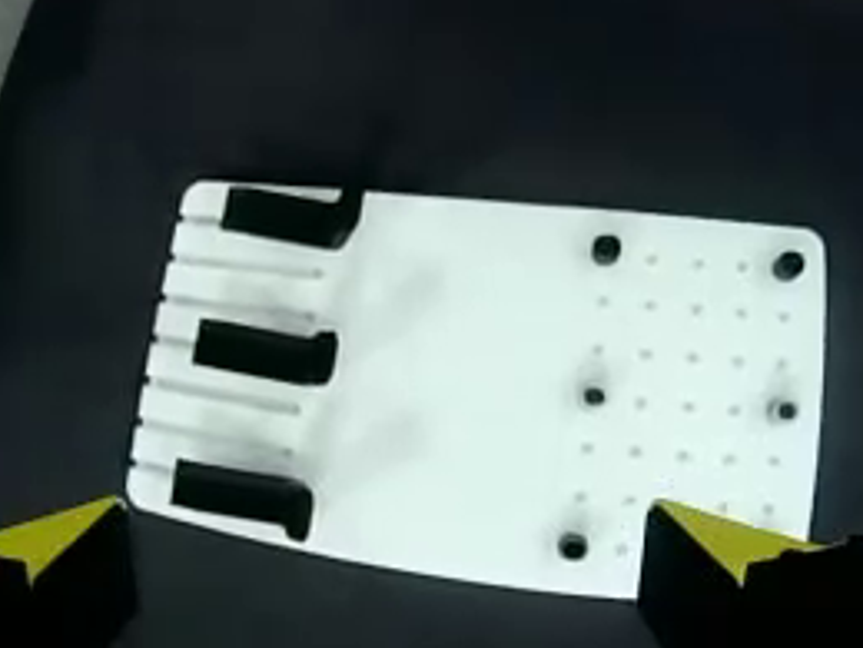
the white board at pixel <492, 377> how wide ~6.3 inches.
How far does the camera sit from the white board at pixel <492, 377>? ~11.2 inches.
